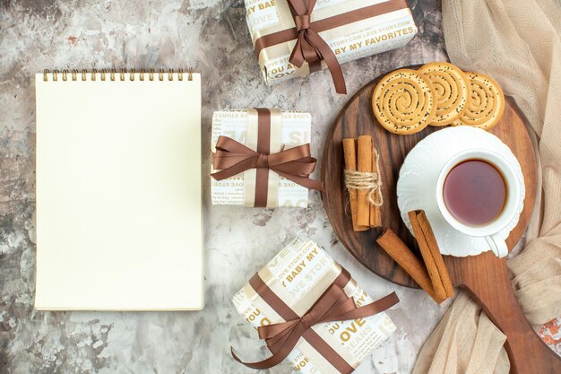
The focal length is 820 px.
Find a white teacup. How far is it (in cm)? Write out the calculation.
Pixel: (507, 207)
Edges: (470, 150), (500, 256)
Apparent size = √((500 − 470)² + (256 − 150)²) = 110 px
Actual size ≈ 10.1 cm
Distance = focal length × actual size ÷ apparent size = 820 × 10.1 ÷ 110 = 75.3 cm
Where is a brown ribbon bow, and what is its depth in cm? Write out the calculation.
Pixel: (315, 315)
Edges: (235, 358), (394, 293)
Apparent size = √((394 − 235)² + (358 − 293)²) = 172 px
Actual size ≈ 16.7 cm
Distance = focal length × actual size ÷ apparent size = 820 × 16.7 ÷ 172 = 79.6 cm
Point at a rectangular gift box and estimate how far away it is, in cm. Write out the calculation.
Pixel: (247, 136)
Edges: (250, 205), (269, 109)
Apparent size = √((269 − 250)² + (205 − 109)²) = 98 px
Actual size ≈ 9.5 cm
Distance = focal length × actual size ÷ apparent size = 820 × 9.5 ÷ 98 = 79.5 cm
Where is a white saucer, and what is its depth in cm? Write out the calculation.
Pixel: (427, 177)
Edges: (444, 254), (450, 127)
Apparent size = √((450 − 444)² + (254 − 127)²) = 127 px
Actual size ≈ 12.1 cm
Distance = focal length × actual size ÷ apparent size = 820 × 12.1 ÷ 127 = 78.1 cm
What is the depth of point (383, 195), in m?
0.82
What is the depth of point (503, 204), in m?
0.76
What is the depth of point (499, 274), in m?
0.83
